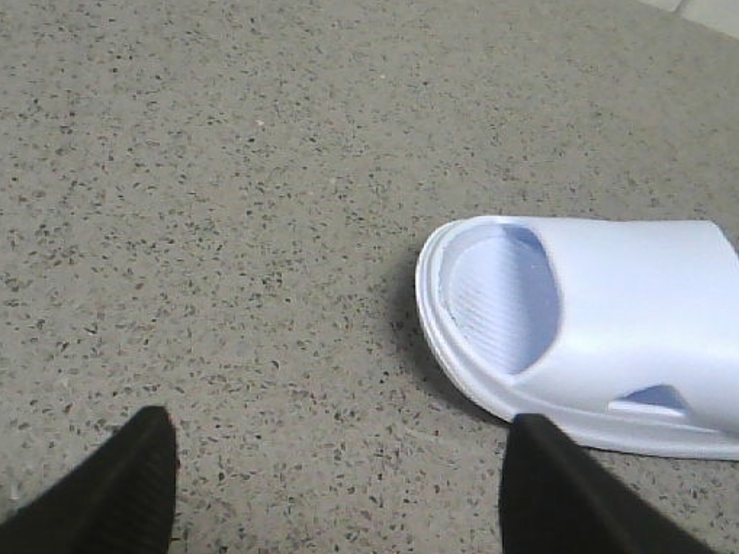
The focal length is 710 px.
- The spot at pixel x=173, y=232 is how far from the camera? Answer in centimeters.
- Close to 27.2 centimeters.
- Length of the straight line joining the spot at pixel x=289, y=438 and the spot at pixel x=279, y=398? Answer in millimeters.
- Roughly 15 millimeters.
